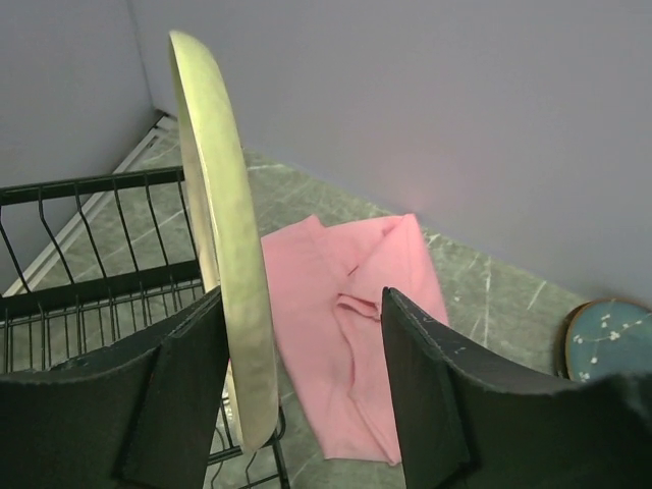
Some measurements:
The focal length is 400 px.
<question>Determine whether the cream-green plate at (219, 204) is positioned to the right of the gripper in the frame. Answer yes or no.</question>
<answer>no</answer>
